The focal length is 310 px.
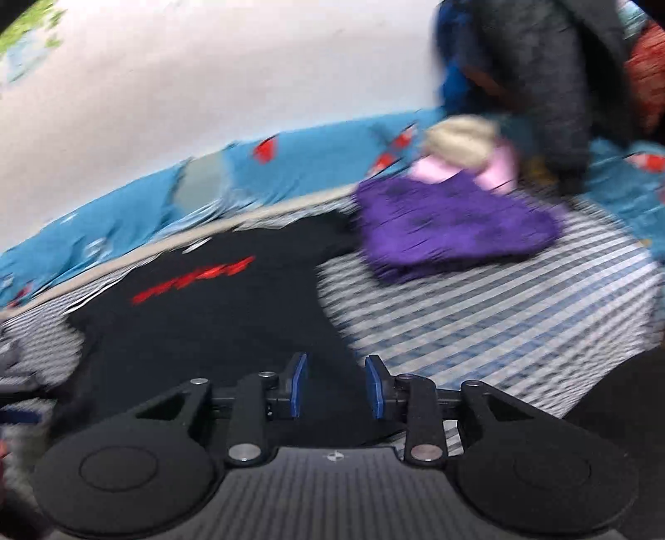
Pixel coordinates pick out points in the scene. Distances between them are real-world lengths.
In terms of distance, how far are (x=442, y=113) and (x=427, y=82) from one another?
122 mm

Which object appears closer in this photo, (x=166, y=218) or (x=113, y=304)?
(x=113, y=304)

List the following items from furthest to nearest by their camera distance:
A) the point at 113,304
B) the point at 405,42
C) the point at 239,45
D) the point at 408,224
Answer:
the point at 405,42, the point at 239,45, the point at 113,304, the point at 408,224

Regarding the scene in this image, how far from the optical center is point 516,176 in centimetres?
55.4

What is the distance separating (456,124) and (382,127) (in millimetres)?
182

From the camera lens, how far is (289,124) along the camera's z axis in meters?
0.682

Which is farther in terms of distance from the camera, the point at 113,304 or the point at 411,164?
the point at 411,164

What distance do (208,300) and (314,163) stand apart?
408 millimetres

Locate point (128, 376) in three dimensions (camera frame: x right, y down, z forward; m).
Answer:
(-0.252, 0.108, 0.308)

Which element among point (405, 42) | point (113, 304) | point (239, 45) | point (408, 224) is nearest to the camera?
point (408, 224)

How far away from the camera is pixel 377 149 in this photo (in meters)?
0.677

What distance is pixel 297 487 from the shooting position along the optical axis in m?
0.047

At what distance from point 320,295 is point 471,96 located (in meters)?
0.600

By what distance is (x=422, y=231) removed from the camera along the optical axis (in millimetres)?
367

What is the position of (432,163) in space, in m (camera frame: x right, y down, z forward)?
(0.211, -0.270, 0.609)

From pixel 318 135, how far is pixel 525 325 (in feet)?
1.919

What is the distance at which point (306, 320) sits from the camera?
1.137 ft

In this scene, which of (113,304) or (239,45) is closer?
(113,304)

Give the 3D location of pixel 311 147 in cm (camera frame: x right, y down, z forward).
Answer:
(-5.3, -31.9, 64.9)

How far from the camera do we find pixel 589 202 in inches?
17.09

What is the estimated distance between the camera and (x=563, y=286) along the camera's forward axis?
30.4 cm

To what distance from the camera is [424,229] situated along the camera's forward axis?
1.208ft

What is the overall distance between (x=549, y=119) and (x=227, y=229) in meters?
0.663
